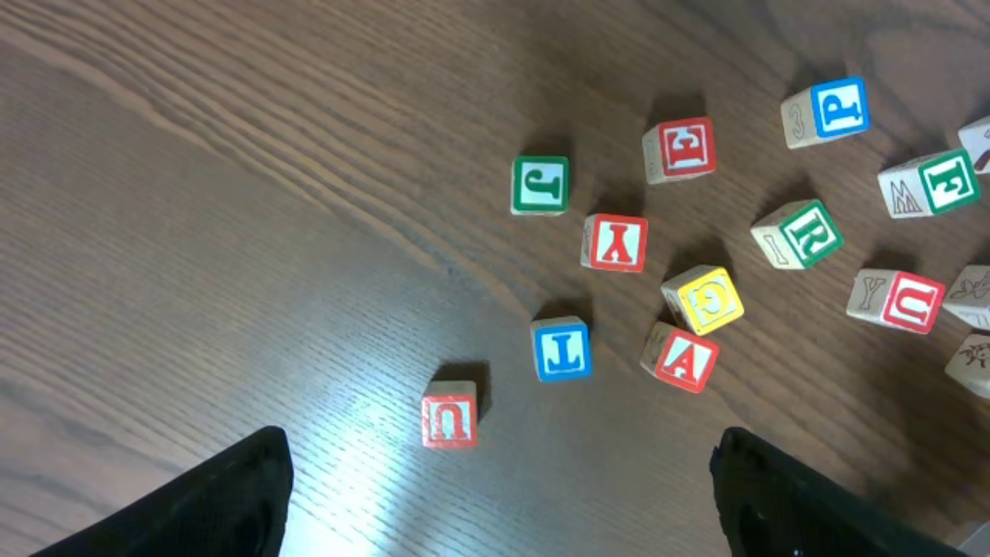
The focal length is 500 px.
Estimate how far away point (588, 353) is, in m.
0.282
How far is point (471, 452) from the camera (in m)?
0.316
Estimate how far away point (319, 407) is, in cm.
31.3
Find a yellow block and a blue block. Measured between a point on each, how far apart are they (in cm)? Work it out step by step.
Yellow block: pixel (709, 299), depth ≈ 28.1 cm
Blue block: pixel (840, 105), depth ≈ 27.5 cm
Gap across the image ≈ 12.8 cm
Depth gap = 28.1 − 27.5 = 0.6 cm
Distance = √(gap across the image² + depth gap²) = √(12.8² + 0.6²) = 12.8 cm
